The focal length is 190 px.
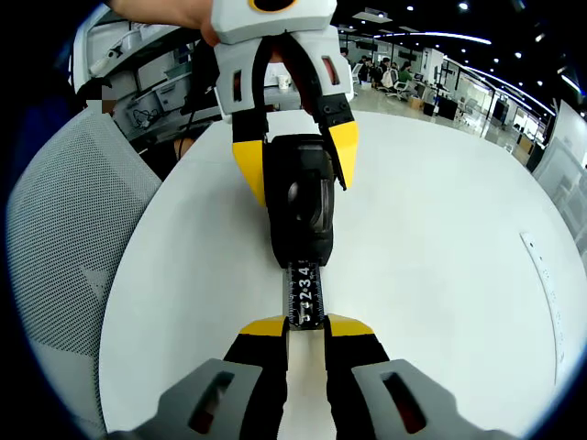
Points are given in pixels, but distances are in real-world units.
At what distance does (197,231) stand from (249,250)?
0.218 feet

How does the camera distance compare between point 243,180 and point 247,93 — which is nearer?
point 247,93

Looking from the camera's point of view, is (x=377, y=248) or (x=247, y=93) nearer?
(x=247, y=93)

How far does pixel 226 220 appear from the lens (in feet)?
0.627

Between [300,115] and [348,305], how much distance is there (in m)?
0.415

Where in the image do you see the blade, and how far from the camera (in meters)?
[304, 293], 0.123 meters

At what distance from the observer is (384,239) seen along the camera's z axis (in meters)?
0.171

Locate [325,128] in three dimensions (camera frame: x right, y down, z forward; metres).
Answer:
(0.016, -0.065, 0.120)

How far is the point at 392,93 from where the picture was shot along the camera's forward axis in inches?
155.14

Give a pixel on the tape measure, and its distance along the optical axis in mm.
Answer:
[302,206], 117 mm

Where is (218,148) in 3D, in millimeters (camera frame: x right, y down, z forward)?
(-149, -139, 311)

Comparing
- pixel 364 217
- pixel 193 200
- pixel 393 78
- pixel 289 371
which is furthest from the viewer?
pixel 393 78

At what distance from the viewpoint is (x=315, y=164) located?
11.4cm

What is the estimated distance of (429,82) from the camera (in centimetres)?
320.8

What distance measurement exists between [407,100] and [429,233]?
5.426 metres

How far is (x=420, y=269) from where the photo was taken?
148 mm

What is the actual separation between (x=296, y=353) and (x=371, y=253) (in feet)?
0.336

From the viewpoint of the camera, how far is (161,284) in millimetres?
142

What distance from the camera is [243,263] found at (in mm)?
158
